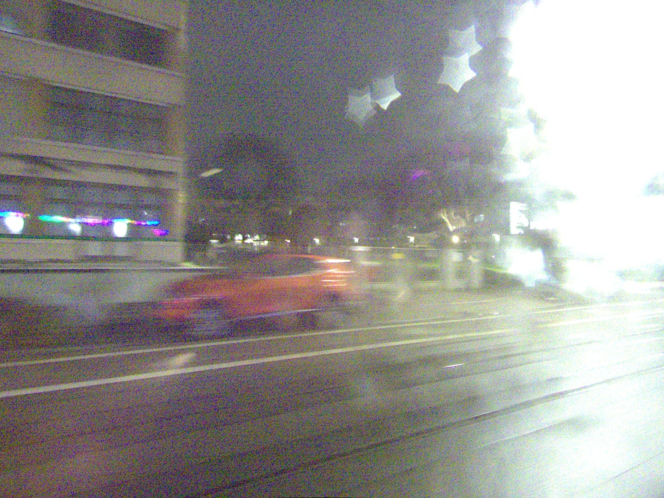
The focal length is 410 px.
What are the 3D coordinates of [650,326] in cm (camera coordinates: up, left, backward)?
(-163, -698, -914)

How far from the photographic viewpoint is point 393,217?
78.8 ft

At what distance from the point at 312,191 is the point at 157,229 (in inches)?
611

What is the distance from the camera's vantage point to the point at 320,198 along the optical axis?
3441 centimetres

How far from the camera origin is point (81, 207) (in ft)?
61.8

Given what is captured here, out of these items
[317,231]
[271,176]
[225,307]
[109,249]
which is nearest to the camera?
[225,307]

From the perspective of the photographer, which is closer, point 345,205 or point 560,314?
point 560,314

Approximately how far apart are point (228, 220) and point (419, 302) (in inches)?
1768

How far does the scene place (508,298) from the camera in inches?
601

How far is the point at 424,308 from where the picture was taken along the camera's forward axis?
12540mm

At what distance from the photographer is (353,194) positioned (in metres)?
35.0

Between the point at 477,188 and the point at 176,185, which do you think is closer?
the point at 176,185

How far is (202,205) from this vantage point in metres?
57.4

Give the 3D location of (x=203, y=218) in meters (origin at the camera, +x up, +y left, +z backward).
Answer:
(3.51, 15.69, -49.61)

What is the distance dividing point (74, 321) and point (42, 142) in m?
13.5

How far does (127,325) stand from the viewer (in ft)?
28.2

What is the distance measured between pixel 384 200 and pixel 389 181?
1685mm

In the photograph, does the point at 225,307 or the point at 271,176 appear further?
the point at 271,176

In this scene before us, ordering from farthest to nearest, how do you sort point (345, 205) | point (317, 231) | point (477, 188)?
point (317, 231) > point (345, 205) > point (477, 188)

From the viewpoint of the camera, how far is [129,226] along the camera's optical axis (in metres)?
20.2

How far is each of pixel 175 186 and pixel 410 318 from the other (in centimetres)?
1529

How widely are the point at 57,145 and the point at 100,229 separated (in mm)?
3974

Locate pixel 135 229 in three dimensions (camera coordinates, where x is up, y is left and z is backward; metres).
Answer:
(0.92, 9.80, -20.12)
